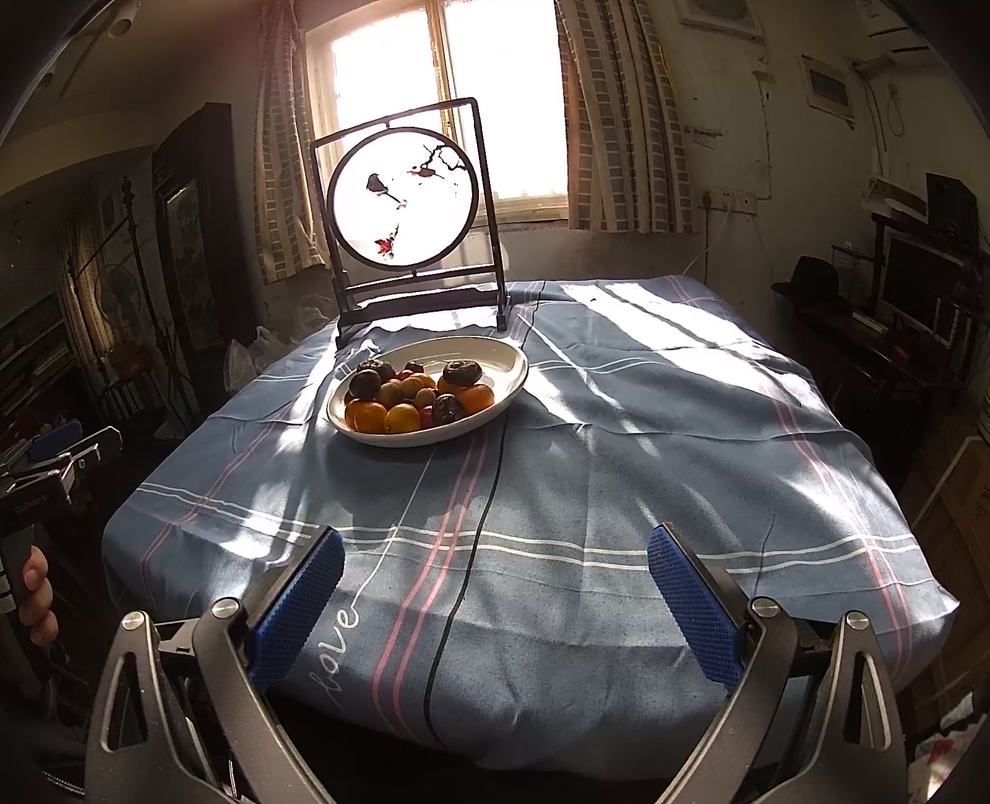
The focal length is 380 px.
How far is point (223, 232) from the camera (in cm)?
130.1
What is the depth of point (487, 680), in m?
0.18
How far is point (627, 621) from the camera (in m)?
0.20
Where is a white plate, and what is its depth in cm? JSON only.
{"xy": [503, 364], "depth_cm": 51.0}
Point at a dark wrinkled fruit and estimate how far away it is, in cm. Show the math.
Pixel: (458, 372)
Edge pixels: (443, 373), (482, 373)
Size in pixels = 482 - 443 = 39 px
Physical size: about 4.3 cm
Distance from the camera = focal length * physical size / size in pixels = 380 * 4.3 / 39 = 41.9 cm
